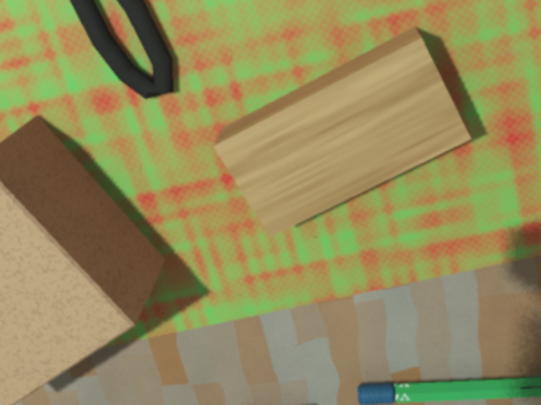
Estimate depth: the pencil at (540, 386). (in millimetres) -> Roughly 243 millimeters from the viewpoint.
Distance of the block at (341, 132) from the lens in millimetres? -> 202 millimeters from the camera.
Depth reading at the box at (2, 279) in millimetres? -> It's about 201 millimeters away.
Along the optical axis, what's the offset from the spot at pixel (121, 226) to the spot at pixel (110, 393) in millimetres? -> By about 36 millimeters.
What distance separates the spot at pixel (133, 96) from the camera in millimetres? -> It's about 221 millimeters away.
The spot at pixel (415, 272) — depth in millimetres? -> It's about 236 millimeters away.
